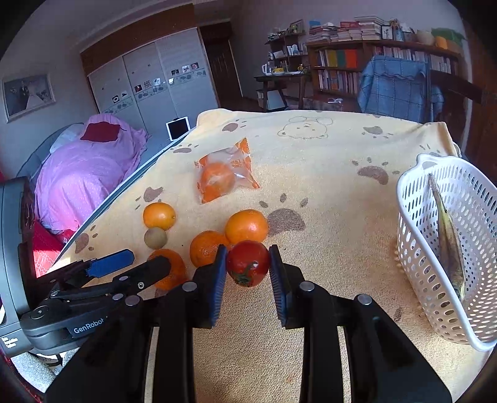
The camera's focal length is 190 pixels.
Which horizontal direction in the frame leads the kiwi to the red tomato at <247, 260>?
right
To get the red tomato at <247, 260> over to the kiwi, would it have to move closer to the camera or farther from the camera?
farther
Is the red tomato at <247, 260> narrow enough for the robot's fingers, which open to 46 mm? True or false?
true
